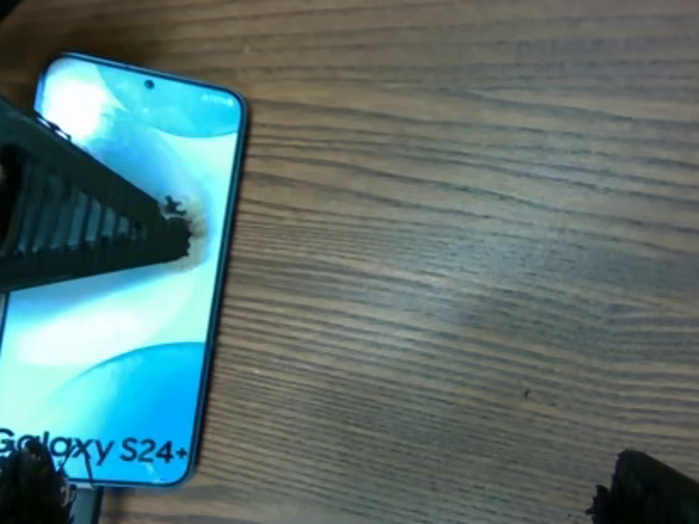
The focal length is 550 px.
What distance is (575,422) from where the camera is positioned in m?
0.19

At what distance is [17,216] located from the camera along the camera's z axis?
0.548ft

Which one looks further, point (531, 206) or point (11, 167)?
point (531, 206)

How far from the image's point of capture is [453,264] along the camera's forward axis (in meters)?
0.21

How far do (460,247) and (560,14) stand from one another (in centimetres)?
9.4

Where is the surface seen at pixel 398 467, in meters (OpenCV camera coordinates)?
(0.018, 0.076, 0.203)

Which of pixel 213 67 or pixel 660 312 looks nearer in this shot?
pixel 660 312

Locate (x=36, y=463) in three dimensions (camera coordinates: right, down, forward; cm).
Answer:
(-4.9, 3.2, 8.5)

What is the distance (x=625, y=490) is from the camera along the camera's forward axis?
9.1cm

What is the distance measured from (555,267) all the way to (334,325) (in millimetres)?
84

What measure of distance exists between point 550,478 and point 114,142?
20.5 cm

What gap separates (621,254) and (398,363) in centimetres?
8.8

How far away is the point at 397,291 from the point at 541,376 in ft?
0.20

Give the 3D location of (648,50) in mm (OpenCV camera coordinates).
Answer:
(107, -75, 197)

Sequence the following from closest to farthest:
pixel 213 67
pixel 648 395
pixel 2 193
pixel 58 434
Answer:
pixel 2 193, pixel 648 395, pixel 58 434, pixel 213 67

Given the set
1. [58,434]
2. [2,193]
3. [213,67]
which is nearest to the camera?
[2,193]

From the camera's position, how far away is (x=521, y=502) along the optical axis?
0.631 feet

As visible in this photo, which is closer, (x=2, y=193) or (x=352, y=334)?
(x=2, y=193)

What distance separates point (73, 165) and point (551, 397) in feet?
0.58

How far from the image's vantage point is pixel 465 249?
20.5cm

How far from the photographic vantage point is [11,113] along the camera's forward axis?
0.16m

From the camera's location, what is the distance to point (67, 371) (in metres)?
0.21

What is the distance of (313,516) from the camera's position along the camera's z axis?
0.682 feet
